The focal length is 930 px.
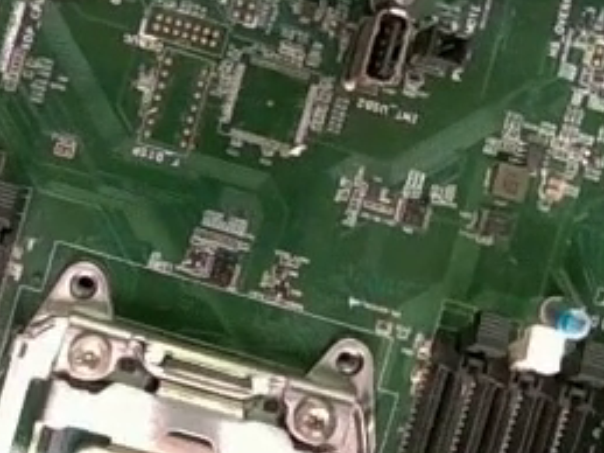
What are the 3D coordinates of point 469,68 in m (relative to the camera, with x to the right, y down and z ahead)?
(0.033, -0.032, 0.196)

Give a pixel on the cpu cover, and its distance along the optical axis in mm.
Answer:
(173, 370), 182 mm

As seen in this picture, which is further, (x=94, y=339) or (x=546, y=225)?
(x=546, y=225)

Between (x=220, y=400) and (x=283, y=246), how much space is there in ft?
0.11

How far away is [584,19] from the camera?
0.20 m

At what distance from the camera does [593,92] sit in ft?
0.66

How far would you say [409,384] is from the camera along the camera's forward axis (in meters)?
0.20

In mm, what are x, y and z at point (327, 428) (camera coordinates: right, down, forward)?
(4, 39, 188)

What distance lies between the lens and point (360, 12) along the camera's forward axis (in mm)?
191

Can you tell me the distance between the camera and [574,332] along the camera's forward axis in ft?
0.63

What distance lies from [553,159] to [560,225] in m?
0.01

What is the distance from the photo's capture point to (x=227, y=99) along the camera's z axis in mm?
186

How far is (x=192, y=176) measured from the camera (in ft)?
0.61

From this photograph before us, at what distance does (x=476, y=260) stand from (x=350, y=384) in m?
0.04

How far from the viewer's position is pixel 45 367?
0.594 feet
